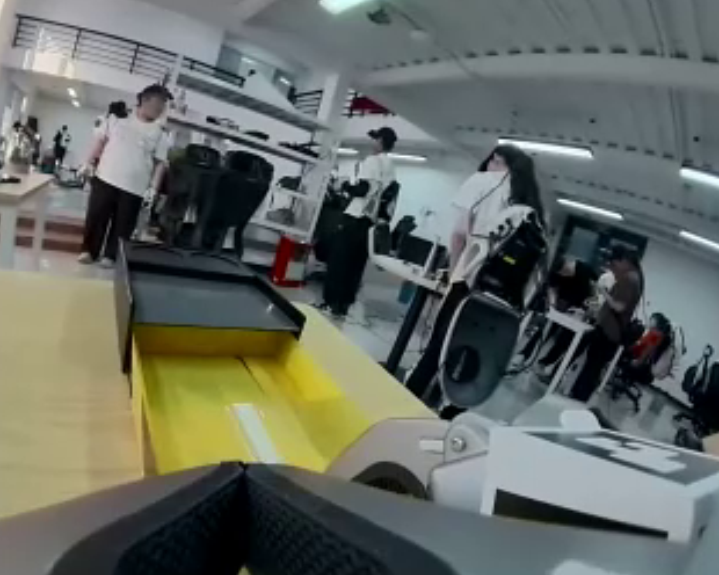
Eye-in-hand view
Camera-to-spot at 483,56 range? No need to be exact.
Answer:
Approx. 20.8 m.
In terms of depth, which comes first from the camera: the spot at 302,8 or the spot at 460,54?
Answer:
The spot at 302,8.
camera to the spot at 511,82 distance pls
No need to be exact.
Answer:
Approx. 21.5 m.
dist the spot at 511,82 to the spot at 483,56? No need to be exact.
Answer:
Approx. 2.4 m.
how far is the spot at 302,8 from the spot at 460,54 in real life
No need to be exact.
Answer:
Approx. 10.3 m.
